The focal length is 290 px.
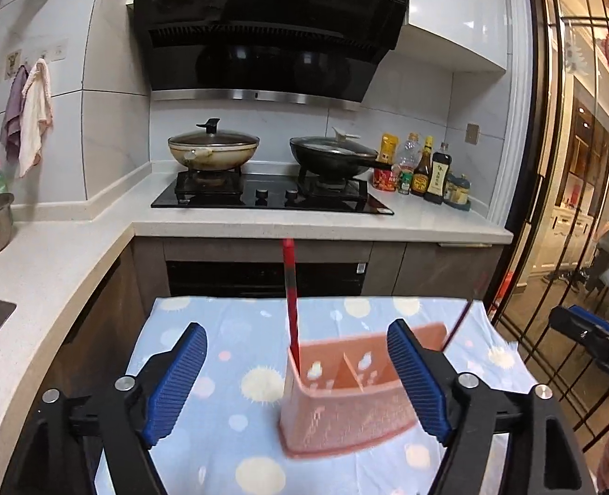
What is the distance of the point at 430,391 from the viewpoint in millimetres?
76

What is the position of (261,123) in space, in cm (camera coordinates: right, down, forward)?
(-18.1, -52.5, 113.5)

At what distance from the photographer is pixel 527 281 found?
2.296 m

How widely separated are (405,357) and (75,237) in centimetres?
72.6

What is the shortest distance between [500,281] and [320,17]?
4.032 feet

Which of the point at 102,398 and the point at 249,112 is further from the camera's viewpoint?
the point at 249,112

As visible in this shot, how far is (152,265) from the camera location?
0.720 meters

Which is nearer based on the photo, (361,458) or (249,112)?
(361,458)

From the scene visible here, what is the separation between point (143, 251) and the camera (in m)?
0.692

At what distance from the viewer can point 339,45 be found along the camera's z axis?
833mm

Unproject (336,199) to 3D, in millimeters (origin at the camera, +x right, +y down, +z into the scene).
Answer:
(110, -162, 961)

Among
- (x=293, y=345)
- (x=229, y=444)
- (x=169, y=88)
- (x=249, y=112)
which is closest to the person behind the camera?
(x=293, y=345)

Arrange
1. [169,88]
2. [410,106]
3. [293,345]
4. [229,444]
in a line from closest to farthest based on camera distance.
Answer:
[293,345] < [229,444] < [169,88] < [410,106]

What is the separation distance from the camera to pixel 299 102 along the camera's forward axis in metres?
1.082

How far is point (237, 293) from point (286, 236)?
0.757 feet

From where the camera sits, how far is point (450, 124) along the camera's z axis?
1257 millimetres

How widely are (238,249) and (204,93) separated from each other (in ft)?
2.310

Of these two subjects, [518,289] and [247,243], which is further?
[518,289]

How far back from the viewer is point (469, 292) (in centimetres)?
103.1

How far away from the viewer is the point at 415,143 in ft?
3.989

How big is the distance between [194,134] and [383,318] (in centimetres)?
79.0

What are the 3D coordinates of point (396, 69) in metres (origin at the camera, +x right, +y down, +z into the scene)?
(0.441, -0.840, 1.125)

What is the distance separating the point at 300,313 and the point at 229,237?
1.080 ft
